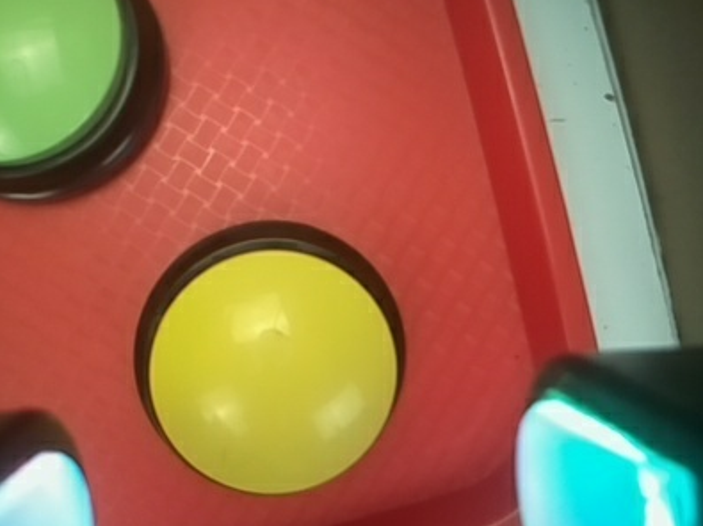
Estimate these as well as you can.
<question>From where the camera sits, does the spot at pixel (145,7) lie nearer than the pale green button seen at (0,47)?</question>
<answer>No</answer>
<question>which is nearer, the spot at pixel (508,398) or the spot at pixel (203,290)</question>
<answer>spot at pixel (203,290)</answer>
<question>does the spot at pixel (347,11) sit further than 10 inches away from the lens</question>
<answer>No</answer>
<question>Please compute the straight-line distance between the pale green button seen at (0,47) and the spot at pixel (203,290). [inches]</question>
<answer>3.5</answer>
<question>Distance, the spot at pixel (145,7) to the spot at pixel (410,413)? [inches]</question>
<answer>6.3</answer>
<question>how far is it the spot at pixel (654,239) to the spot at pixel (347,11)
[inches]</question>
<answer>5.6</answer>
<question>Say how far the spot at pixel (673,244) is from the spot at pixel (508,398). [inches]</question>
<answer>3.3</answer>
